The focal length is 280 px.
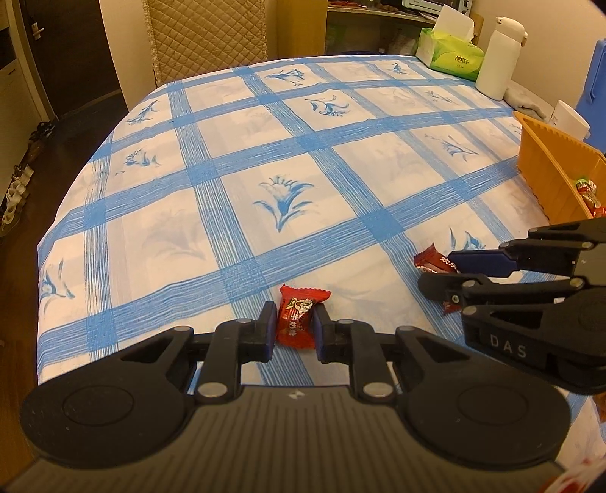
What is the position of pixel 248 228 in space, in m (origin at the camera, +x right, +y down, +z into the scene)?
(-0.036, -0.009, 0.213)

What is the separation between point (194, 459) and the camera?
0.123 ft

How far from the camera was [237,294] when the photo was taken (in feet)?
0.595

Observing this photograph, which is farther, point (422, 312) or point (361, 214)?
point (361, 214)

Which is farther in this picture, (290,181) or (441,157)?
(441,157)

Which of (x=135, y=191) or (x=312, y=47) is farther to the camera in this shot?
(x=312, y=47)

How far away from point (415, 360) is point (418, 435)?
0.099 feet

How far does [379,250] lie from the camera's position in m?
0.204

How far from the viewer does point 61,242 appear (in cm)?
20.0

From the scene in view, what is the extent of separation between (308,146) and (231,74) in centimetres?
24.2

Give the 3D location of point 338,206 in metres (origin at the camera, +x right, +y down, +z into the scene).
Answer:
(0.035, -0.028, 0.228)

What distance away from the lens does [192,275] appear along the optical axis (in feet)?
0.617

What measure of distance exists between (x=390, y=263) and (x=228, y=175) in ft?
0.518

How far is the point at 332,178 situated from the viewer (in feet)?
0.811

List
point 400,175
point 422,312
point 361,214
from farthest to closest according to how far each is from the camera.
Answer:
point 400,175 > point 361,214 > point 422,312

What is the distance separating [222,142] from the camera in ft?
0.909

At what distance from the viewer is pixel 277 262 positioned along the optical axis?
196mm

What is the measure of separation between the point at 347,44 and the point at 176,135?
1.249 metres

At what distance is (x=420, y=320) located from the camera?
0.172 metres

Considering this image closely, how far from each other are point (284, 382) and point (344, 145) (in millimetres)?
228

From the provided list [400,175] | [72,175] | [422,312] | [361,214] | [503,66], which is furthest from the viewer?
[72,175]

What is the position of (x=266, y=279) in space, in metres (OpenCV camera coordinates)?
(-0.020, 0.026, 0.189)

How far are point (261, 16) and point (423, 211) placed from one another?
1003 millimetres
